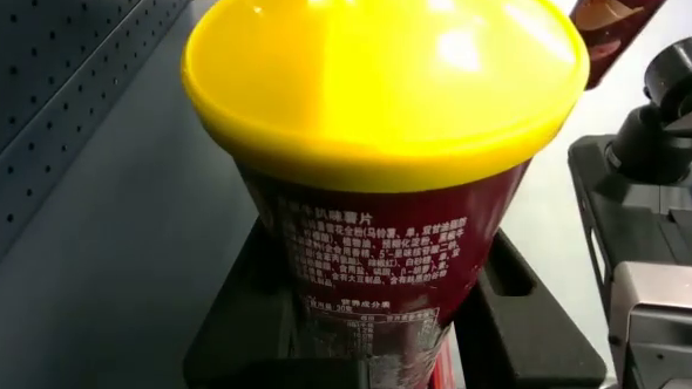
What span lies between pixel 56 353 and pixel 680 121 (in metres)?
0.577

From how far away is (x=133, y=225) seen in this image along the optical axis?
283 millimetres

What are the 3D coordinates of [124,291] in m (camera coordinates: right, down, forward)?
(-0.144, 0.063, 0.247)

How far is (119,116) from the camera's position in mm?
373

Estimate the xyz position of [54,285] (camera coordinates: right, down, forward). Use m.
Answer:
(-0.192, 0.060, 0.248)

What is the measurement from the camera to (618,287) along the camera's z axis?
408 millimetres

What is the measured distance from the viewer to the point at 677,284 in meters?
0.396

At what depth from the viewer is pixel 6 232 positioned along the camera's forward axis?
0.850 feet

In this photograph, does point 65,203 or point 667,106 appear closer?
point 65,203

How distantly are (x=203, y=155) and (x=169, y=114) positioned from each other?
0.079m

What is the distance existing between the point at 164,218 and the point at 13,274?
0.099 m

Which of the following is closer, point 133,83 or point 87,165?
point 87,165

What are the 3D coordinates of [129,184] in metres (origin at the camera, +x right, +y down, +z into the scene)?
(-0.178, -0.008, 0.312)

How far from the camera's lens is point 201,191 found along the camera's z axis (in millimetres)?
306

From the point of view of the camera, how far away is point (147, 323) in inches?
9.15

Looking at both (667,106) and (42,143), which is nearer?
(42,143)

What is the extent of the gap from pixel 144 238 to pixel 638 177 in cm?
54.3

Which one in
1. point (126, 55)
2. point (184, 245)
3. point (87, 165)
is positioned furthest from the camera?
point (126, 55)

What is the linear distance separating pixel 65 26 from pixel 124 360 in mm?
269

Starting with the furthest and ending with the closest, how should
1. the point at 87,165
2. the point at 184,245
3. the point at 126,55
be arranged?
the point at 126,55 > the point at 87,165 > the point at 184,245

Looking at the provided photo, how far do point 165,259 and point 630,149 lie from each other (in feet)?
1.696

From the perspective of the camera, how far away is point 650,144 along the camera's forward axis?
442 mm

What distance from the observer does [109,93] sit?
369mm
